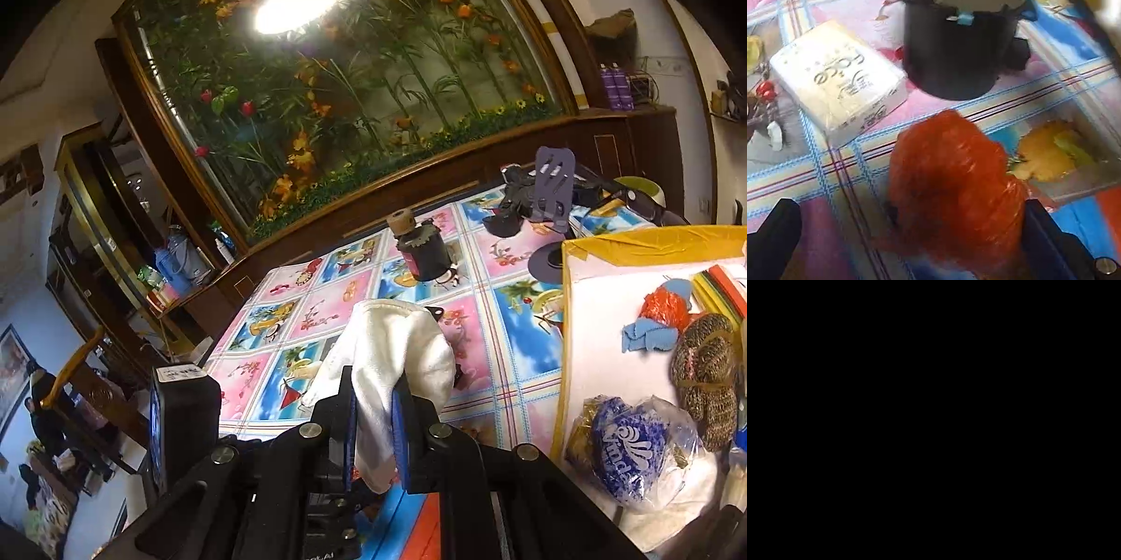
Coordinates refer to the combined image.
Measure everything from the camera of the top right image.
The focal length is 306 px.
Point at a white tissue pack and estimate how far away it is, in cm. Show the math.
Pixel: (839, 80)
Edge pixels: (801, 109), (875, 49)
Apparent size = sqrt((875 - 801)^2 + (109 - 49)^2) = 95 px
Real size: about 4.8 cm
Distance = focal length * real size / apparent size = 306 * 4.8 / 95 = 15.5 cm
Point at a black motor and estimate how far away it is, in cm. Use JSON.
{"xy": [961, 32], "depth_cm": 12.6}
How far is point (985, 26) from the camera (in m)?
0.124
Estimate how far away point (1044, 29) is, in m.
0.211
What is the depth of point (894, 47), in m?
0.187
